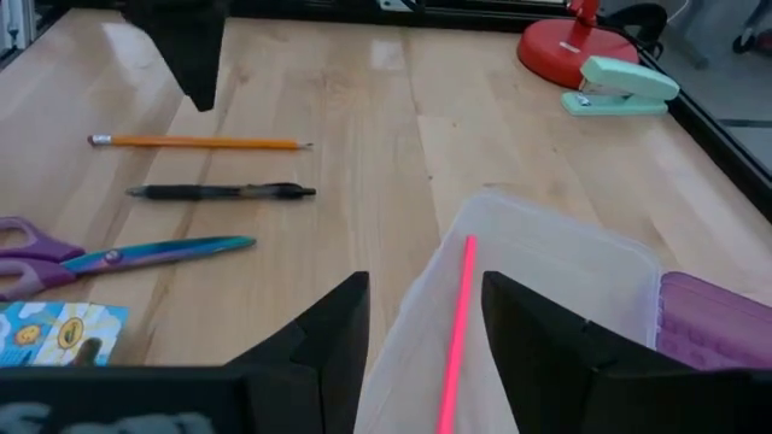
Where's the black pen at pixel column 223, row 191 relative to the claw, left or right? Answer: left
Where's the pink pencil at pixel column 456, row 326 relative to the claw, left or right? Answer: right
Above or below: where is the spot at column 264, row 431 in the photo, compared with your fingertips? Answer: below
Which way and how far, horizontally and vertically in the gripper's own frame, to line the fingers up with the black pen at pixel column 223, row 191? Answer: left: 13.9 cm and down: 3.0 cm
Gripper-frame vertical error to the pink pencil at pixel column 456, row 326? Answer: down: 9.6 cm
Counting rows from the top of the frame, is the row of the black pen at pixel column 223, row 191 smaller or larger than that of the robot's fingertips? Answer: smaller
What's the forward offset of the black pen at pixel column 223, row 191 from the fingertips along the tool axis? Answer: 19.6 cm
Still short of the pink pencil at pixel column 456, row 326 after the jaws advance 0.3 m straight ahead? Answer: no
